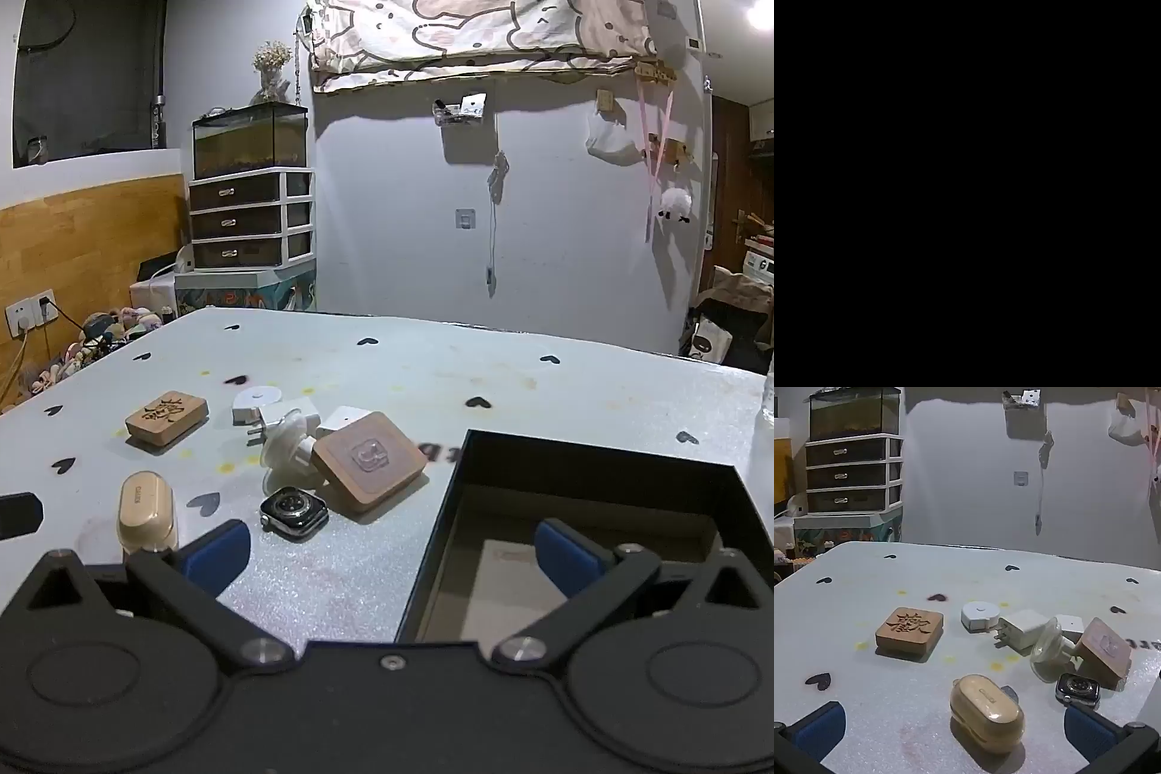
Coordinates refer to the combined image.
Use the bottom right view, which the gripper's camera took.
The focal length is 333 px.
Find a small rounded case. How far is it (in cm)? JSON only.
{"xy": [986, 715], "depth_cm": 24.5}
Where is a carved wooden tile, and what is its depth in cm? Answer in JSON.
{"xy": [910, 631], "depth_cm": 38.2}
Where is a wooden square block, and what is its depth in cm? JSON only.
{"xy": [1107, 652], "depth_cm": 33.8}
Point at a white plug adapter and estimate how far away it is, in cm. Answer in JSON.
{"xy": [1022, 634], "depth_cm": 37.6}
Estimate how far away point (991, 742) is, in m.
0.244
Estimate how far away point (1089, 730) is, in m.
0.113
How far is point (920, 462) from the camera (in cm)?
119.2
